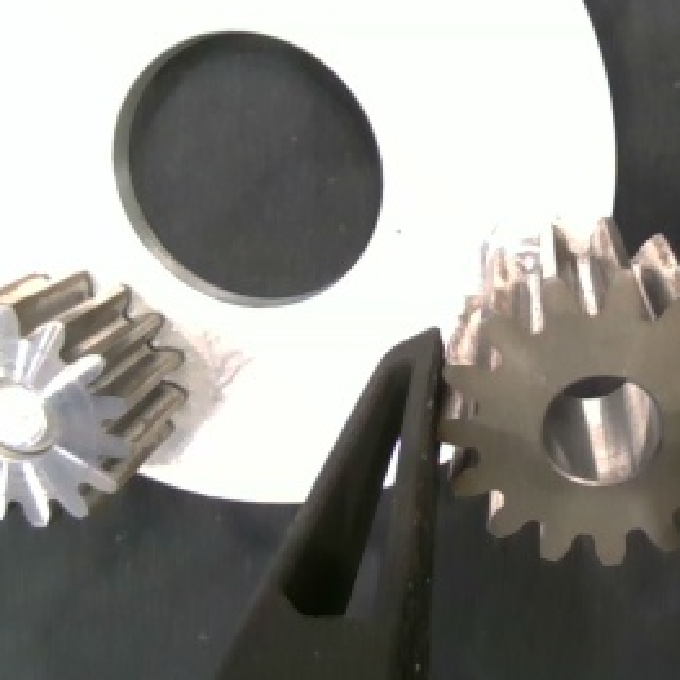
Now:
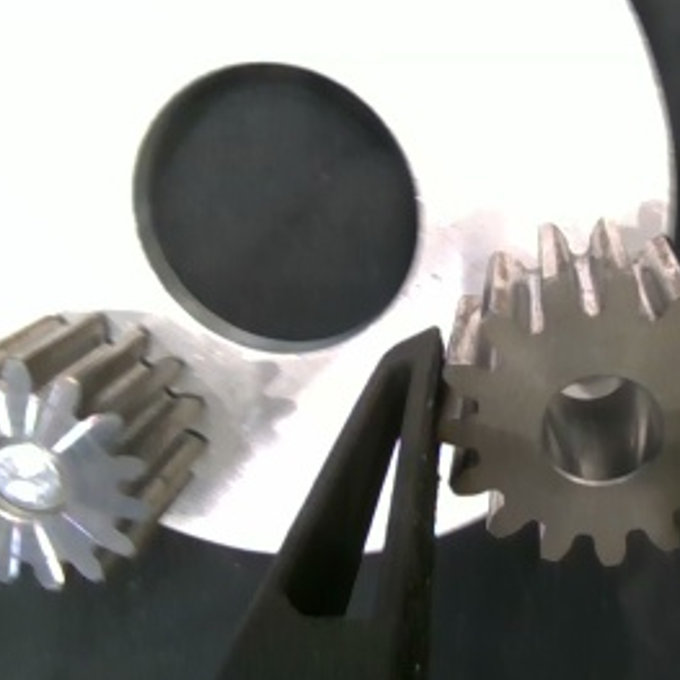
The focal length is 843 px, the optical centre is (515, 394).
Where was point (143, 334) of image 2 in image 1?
[124, 290]
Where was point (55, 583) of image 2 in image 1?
[42, 521]
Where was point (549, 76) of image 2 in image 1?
[500, 41]
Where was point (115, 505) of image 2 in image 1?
[99, 445]
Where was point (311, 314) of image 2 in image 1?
[282, 271]
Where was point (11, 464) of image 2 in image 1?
[1, 407]
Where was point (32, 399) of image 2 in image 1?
[21, 342]
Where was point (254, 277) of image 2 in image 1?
[229, 237]
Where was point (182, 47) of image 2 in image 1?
[158, 18]
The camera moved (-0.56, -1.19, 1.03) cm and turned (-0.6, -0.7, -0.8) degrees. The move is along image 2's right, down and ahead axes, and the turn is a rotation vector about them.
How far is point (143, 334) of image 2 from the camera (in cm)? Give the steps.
Match in image 1: (124, 290)
Lens distortion: small
Corrected for the turn = (124, 290) rotated by (0.6, 0.7, 0.8) degrees = (137, 276)
Parallax in y = 276 − 334 = -58 px
Pixels from centre = 276 − 394 = -118 px
Depth = (focal length × move down − pixels from centre × move ahead) / parallax = (843 × (-1.19) − (-118) × 1.03) / (-58) = (-1003.17 − (-121.54)) / (-58) = -881.63 / (-58) = 15.2 cm
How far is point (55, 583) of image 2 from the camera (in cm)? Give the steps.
Match in image 1: (42, 521)
Lens distortion: small
Corrected for the turn = (42, 521) rotated by (0.6, 0.7, 0.8) degrees = (54, 505)
Parallax in y = 505 − 583 = -78 px
Pixels from centre = 505 − 394 = 111 px
Depth = (focal length × move down − pixels from centre × move ahead) / parallax = (843 × (-1.19) − 111 × 1.03) / (-78) = (-1003.17 − 114.33) / (-78) = -1117.5 / (-78) = 14.3 cm
